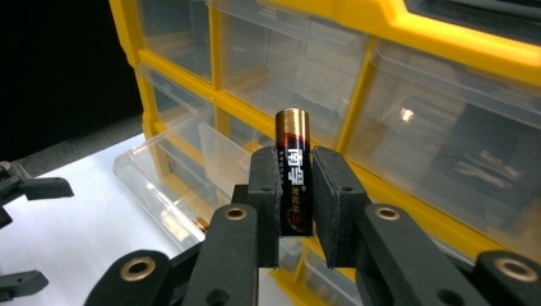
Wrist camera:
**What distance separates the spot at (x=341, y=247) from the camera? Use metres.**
0.077

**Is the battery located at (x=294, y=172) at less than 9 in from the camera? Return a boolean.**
True

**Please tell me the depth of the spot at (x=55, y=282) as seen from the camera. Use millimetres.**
318

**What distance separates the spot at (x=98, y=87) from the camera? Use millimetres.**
1220

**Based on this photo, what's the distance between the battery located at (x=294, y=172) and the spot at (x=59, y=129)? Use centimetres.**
143.1

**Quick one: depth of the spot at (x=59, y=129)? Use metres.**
1.191

